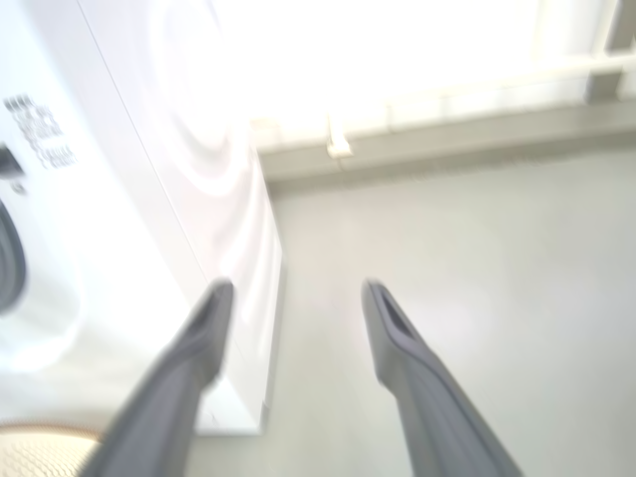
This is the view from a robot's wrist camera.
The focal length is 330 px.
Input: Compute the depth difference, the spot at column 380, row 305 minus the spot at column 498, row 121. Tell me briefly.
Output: Around -108.5 centimeters, I think.
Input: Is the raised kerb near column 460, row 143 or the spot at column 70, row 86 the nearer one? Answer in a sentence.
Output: The closer one is the spot at column 70, row 86.
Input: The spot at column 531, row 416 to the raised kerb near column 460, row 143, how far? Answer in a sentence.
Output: That's roughly 84.3 centimeters.
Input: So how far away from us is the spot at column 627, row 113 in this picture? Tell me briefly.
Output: Looks like 107.3 centimeters.
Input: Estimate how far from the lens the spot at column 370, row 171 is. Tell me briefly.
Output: Looks like 109.0 centimeters.
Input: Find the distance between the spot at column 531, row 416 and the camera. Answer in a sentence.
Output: It's roughly 46.3 centimeters from the lens.
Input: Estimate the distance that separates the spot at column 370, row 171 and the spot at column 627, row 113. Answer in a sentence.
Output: I get 80.9 centimeters.
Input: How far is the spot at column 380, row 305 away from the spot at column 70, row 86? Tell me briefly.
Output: Around 22.8 centimeters, point to point.
